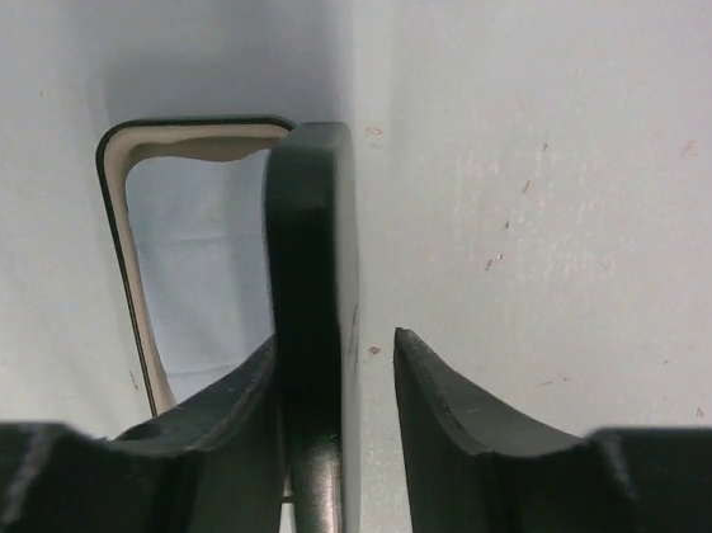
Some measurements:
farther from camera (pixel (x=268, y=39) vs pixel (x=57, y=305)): pixel (x=57, y=305)
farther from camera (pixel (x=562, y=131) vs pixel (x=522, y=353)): pixel (x=522, y=353)
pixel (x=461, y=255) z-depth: 7.4 in
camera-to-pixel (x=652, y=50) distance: 6.3 in
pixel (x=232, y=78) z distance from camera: 6.6 in
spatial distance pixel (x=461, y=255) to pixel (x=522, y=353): 2.0 in
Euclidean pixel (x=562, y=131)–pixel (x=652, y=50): 1.4 in
